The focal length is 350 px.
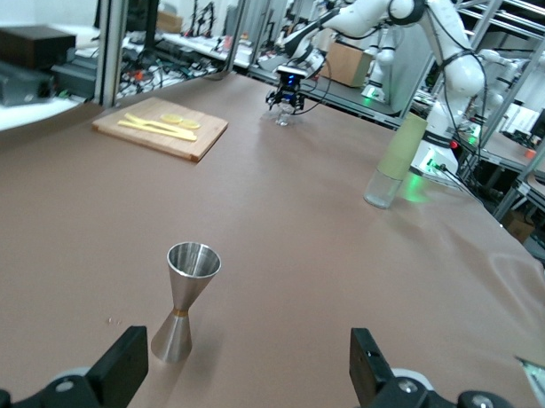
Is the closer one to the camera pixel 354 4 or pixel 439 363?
pixel 439 363

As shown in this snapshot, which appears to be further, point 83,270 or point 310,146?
point 310,146

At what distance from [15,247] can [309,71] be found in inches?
45.82

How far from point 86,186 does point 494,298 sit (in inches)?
29.67

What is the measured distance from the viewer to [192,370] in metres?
0.34

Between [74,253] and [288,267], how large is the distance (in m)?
0.29

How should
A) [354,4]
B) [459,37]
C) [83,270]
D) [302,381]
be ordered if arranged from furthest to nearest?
[354,4] > [459,37] > [83,270] > [302,381]

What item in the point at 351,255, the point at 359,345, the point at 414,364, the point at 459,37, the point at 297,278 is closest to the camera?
the point at 359,345

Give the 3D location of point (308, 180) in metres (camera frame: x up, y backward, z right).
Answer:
(0.060, -0.872, 0.091)

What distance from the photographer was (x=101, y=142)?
0.70 metres

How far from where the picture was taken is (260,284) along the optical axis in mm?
480

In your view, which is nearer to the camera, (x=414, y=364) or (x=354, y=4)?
(x=414, y=364)

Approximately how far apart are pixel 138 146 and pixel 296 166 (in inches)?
16.13

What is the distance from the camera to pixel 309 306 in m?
0.47

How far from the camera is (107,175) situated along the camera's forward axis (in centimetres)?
60.1

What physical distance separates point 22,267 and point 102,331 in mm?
126

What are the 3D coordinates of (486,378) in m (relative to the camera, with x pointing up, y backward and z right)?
(-0.232, -0.453, 0.285)

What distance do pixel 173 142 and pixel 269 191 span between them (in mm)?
245

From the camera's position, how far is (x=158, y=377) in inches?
12.63

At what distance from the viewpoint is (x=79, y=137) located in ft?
2.26

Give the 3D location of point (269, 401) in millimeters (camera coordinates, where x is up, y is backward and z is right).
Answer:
(-193, -334, -3)

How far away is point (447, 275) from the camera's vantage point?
666 millimetres

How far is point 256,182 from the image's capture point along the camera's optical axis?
770 mm
